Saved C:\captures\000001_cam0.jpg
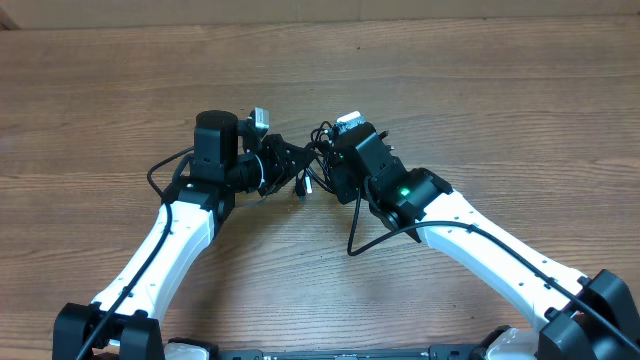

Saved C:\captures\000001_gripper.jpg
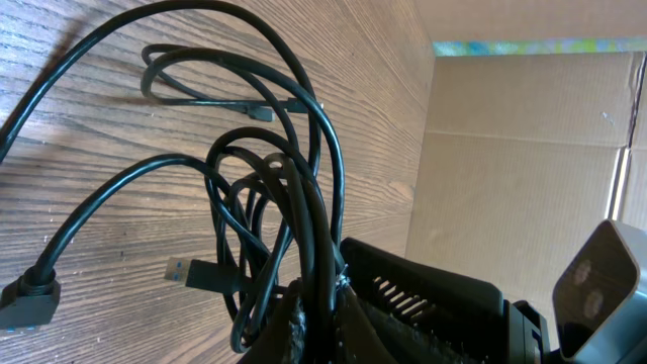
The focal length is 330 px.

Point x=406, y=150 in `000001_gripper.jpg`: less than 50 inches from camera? yes
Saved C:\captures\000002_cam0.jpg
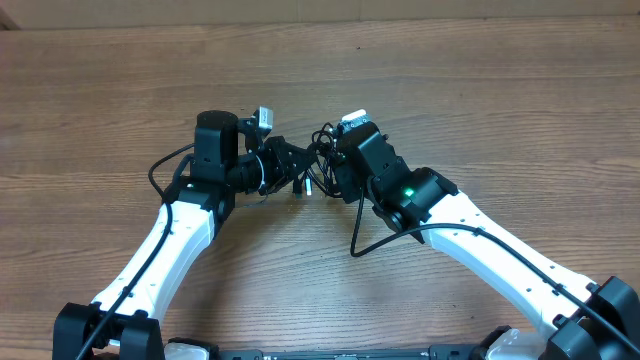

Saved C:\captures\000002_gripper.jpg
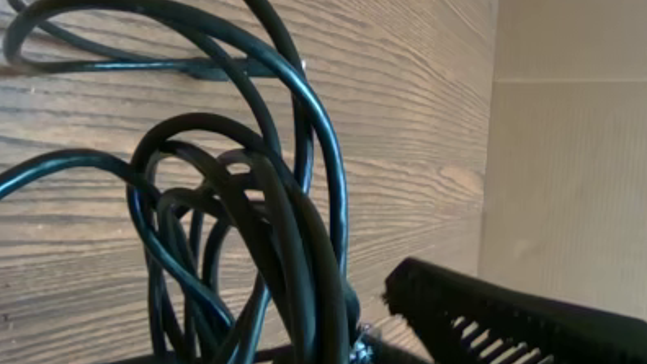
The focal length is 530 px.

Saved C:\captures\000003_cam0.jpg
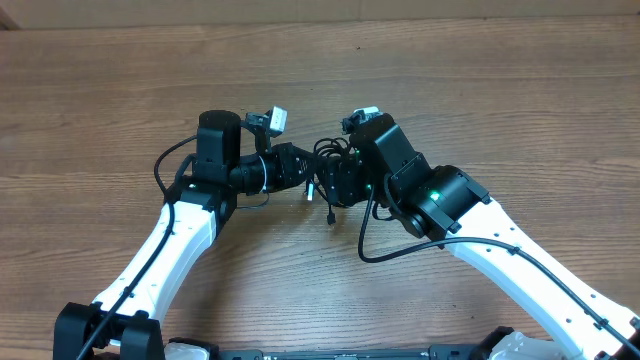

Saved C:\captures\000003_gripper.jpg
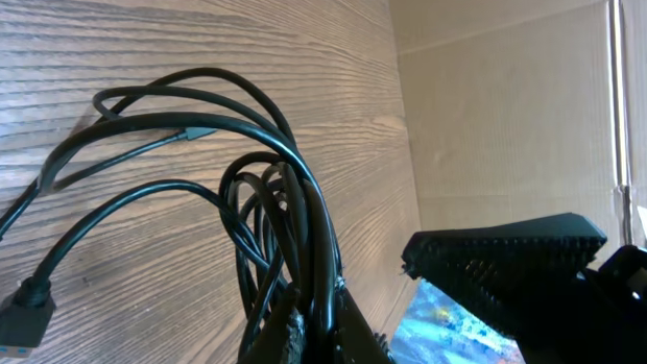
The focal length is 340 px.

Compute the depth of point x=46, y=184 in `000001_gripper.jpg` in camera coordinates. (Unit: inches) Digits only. 6.6
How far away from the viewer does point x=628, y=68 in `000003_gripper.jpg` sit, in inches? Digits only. 26.4
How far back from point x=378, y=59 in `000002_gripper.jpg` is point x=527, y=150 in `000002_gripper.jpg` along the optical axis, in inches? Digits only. 14.8
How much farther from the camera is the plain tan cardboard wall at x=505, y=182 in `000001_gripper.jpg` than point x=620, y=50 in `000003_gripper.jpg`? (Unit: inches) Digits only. 5.7
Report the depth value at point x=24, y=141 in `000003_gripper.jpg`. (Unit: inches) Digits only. 7.2
